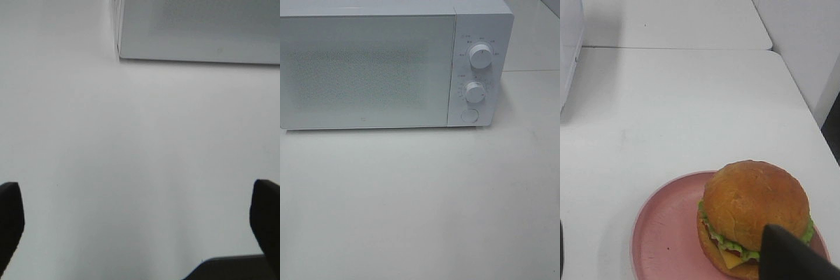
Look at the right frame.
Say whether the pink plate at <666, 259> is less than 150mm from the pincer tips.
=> No.
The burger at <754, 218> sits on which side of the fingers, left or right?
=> Right.
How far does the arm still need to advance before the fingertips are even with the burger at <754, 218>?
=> 169mm.
